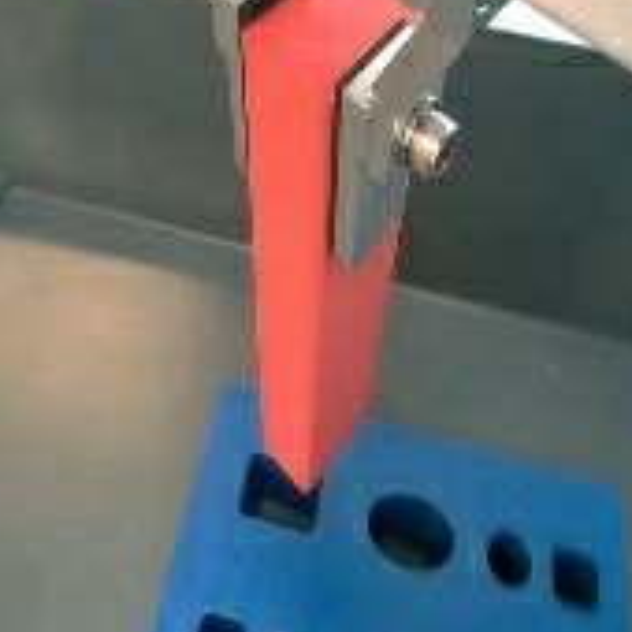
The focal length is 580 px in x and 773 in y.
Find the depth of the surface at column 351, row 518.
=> about 31.7 cm
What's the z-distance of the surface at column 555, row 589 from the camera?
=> about 33.0 cm
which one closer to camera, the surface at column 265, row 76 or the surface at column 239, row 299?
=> the surface at column 265, row 76
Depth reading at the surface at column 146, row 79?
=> about 40.7 cm
